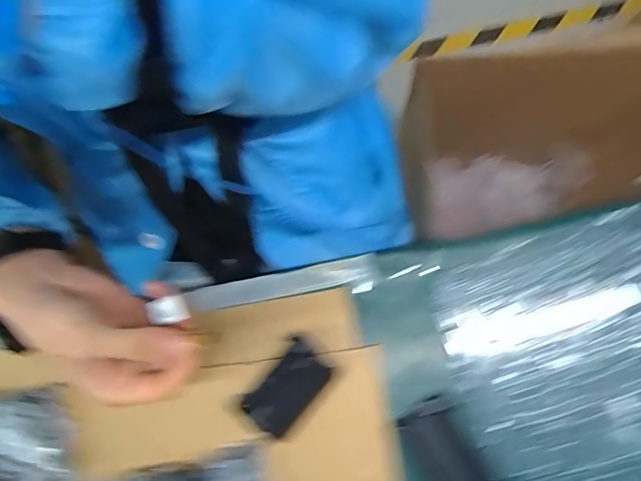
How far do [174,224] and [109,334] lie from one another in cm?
21.3

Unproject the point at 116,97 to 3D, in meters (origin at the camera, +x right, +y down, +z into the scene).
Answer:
(-0.110, -0.077, 0.241)

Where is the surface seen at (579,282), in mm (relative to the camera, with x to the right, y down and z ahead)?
(192, 31, 332)

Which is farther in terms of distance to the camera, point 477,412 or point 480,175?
point 480,175

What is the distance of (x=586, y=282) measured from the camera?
331mm

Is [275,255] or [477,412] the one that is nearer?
[477,412]

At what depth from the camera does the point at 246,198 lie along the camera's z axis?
17.90 inches

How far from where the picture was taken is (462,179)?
3.006ft

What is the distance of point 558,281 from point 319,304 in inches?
7.12

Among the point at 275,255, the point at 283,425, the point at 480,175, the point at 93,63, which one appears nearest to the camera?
the point at 93,63

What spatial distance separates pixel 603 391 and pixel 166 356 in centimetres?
30.8

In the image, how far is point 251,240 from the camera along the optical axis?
48.6 cm

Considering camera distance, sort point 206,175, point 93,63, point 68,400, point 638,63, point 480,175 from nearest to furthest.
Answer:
point 93,63
point 68,400
point 206,175
point 638,63
point 480,175

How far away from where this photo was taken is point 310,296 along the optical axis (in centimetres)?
35.6

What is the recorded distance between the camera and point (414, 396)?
1.081 ft

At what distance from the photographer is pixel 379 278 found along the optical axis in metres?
0.347

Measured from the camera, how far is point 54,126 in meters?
0.333

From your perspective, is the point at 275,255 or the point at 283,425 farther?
the point at 275,255

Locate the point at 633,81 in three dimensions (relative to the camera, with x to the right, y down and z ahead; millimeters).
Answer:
(459, -233, 656)

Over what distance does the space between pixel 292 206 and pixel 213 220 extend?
0.085m

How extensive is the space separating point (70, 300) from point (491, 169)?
838mm

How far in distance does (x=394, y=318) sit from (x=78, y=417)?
0.254m

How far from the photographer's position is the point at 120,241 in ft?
1.667
